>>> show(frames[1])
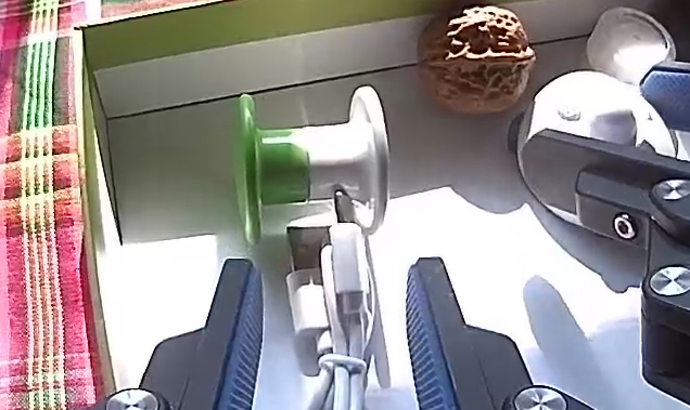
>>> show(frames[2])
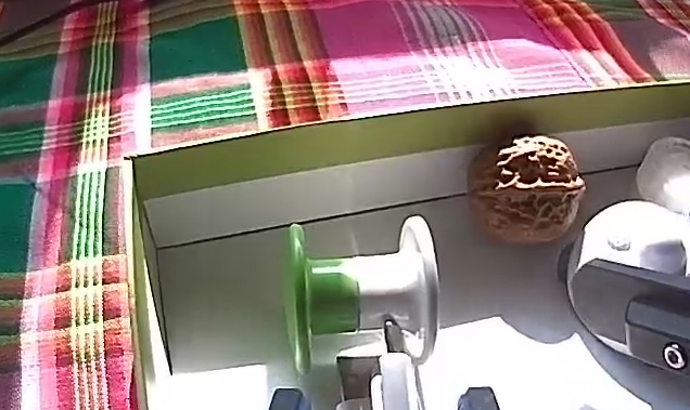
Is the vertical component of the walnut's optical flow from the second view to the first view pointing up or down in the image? Up.
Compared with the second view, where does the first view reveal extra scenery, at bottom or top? Bottom.
